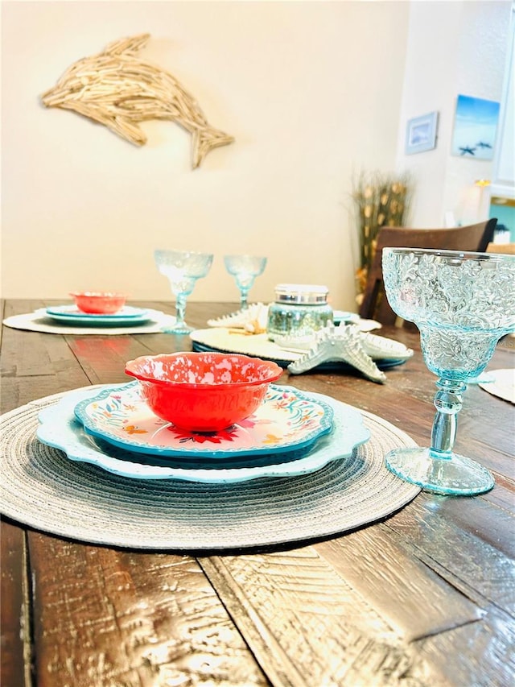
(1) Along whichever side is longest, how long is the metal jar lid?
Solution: ~0.08 m
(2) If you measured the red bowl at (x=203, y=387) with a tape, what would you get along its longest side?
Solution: ~0.14 m
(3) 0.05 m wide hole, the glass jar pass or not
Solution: No
